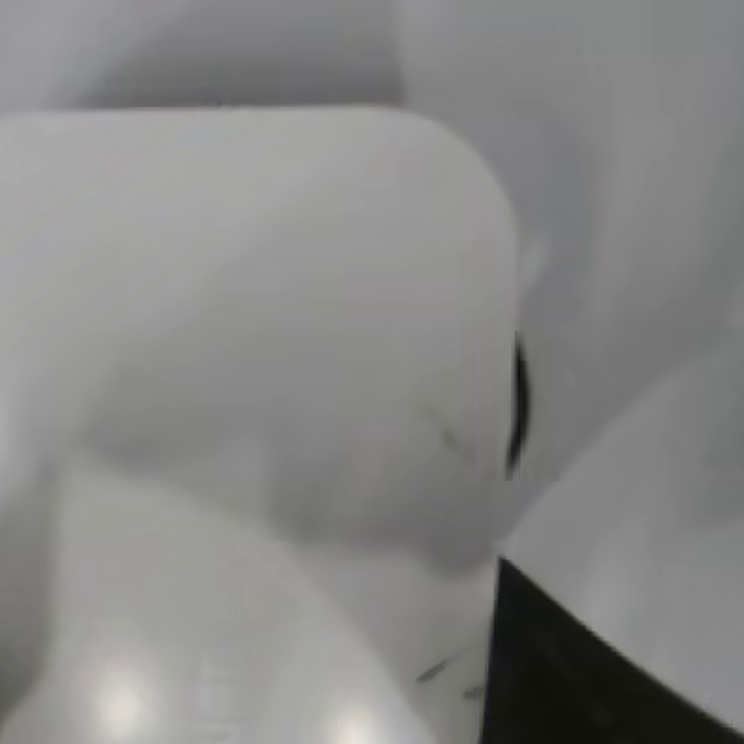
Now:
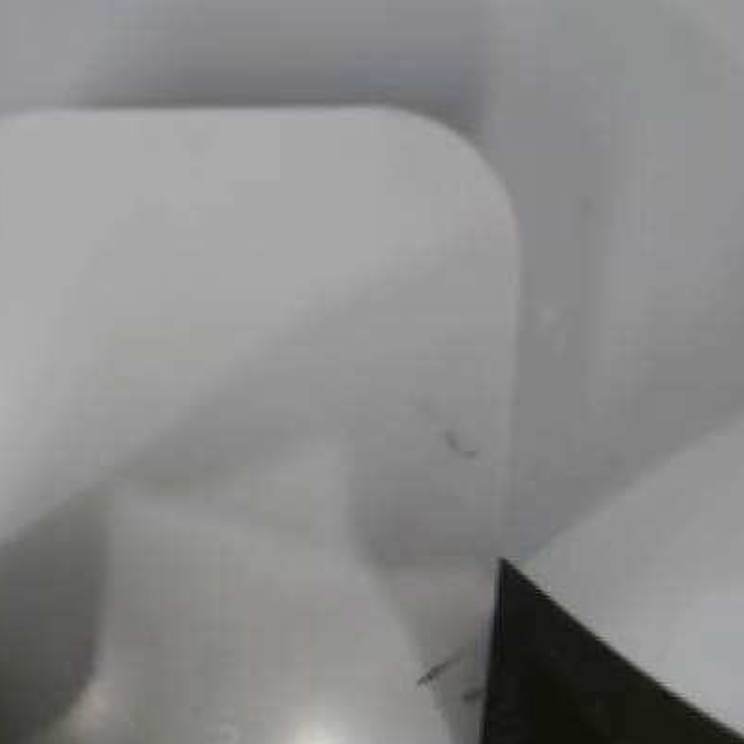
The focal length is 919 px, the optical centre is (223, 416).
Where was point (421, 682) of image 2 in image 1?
moved
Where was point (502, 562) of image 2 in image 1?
on the gripper
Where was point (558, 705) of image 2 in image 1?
on the gripper
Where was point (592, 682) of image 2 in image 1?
on the gripper
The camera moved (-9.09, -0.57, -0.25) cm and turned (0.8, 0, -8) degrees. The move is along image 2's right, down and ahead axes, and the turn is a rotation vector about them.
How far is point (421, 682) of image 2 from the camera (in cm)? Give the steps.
Match in image 1: it moved, so can't triangulate
Depth by eye ≈ 10.3 cm
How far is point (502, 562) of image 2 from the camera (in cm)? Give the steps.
Match in image 1: it moves with the camera, so can't triangulate
Depth by eye ≈ 11.2 cm
